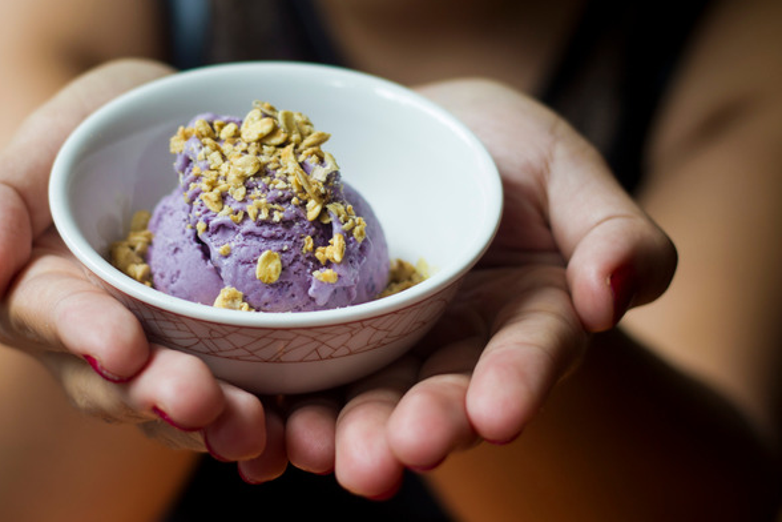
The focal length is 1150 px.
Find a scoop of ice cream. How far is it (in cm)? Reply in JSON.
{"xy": [263, 219], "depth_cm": 27.8}
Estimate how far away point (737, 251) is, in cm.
37.3
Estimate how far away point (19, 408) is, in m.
0.362
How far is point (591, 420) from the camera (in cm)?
32.6
